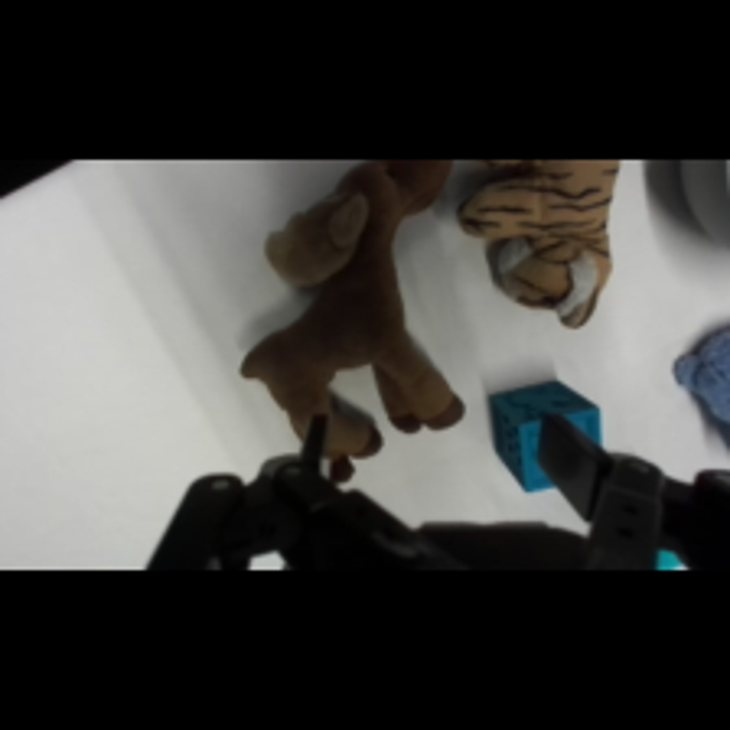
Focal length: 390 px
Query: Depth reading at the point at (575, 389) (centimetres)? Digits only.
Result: 31.1
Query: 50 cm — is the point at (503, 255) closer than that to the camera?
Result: Yes.
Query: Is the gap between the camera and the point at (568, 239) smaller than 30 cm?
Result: Yes.
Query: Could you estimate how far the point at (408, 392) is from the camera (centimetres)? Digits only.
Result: 25.3
